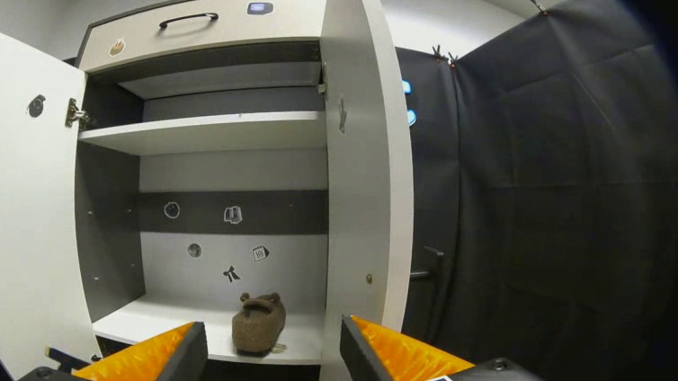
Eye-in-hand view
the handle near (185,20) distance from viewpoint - 39 cm
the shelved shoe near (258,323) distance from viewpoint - 42 cm
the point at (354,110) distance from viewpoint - 25 cm
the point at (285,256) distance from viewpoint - 69 cm
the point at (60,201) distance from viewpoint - 32 cm
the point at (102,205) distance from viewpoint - 46 cm
